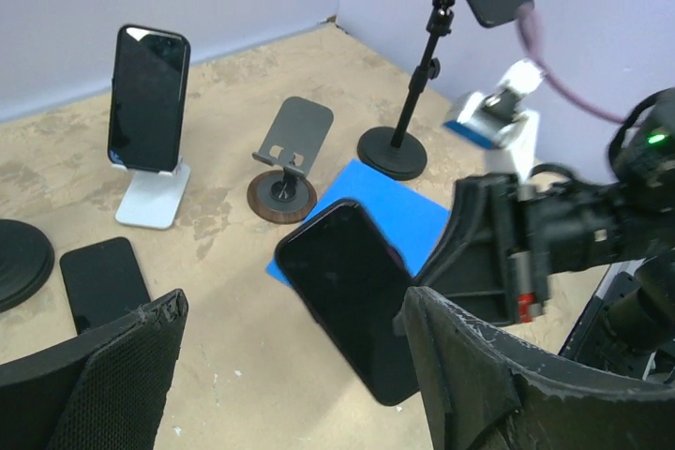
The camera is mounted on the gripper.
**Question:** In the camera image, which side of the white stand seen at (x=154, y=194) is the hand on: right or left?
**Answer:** right

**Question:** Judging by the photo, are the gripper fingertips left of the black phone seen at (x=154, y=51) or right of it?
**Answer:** right

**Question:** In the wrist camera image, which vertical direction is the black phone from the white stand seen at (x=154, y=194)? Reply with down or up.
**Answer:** up

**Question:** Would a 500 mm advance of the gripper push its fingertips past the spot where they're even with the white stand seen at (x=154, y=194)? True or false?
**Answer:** true

